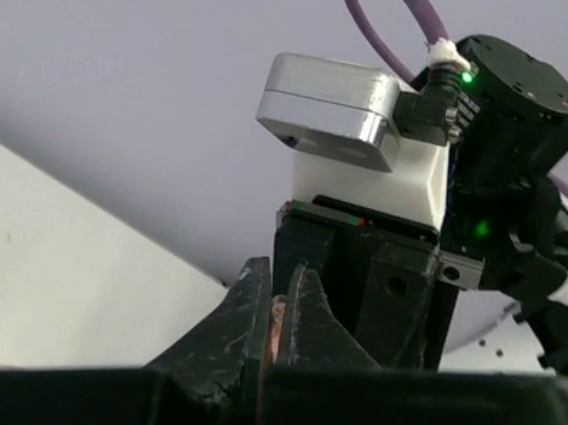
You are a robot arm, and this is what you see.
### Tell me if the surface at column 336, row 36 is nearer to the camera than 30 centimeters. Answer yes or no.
No.

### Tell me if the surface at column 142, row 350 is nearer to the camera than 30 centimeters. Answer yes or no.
No.

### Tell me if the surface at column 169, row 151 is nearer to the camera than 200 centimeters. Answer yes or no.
Yes.

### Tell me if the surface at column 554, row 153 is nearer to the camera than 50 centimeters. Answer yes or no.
Yes.

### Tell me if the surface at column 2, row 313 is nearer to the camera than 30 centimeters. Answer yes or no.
No.

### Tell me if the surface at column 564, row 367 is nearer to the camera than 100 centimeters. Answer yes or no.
Yes.

